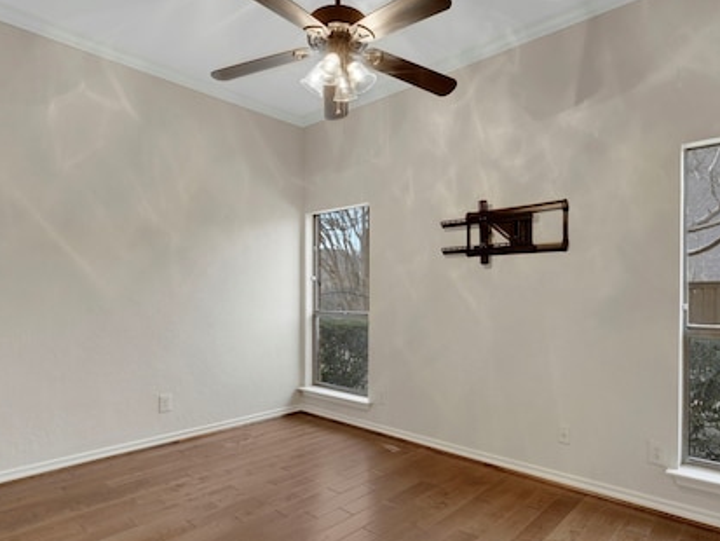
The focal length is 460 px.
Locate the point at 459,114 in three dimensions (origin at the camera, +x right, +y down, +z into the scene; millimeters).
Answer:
(749, -1155, 3495)

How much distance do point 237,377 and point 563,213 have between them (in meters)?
3.03

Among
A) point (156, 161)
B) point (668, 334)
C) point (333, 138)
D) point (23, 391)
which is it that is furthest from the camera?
point (333, 138)

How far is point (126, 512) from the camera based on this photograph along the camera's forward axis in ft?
8.38

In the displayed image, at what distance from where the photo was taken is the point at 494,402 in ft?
10.4

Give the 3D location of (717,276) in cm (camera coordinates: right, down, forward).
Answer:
(194, 4, 243)

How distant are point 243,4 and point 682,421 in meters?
3.52

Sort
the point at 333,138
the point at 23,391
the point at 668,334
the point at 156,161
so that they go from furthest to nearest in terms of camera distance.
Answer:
1. the point at 333,138
2. the point at 156,161
3. the point at 23,391
4. the point at 668,334

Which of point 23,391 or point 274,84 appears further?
point 274,84

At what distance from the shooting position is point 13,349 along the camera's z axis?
3.01 m

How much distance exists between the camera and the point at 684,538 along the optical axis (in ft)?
7.17

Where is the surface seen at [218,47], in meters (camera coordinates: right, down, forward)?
(-1.01, -1.58, 3.44)

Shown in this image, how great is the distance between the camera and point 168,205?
3800mm

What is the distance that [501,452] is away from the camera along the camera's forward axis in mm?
3120

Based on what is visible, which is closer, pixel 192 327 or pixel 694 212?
pixel 694 212

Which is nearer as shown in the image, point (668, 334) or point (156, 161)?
point (668, 334)

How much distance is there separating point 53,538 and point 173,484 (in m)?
0.72

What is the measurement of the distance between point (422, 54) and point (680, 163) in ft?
6.23

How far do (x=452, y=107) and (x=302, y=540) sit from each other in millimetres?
3050

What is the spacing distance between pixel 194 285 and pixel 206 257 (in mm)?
265

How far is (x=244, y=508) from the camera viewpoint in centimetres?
257

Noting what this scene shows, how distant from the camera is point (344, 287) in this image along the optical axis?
14.9 ft

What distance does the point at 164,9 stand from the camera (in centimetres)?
303
